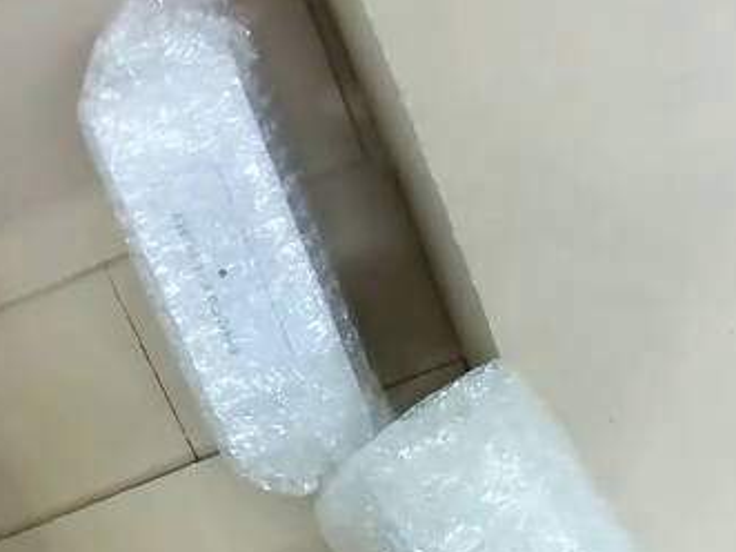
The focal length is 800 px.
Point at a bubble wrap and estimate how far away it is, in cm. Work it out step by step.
Position in the image: (236, 277)
Edge pixels: (140, 275), (305, 213)
Span in pixels = sqrt((305 - 140)**2 + (275 - 213)**2) = 176 px
Real span ~ 5.4 cm
Depth = focal length * real span / span in pixels = 800 * 5.4 / 176 = 24.5 cm
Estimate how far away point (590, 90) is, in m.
0.201
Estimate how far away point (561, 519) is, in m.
0.200
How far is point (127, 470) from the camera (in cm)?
34.4
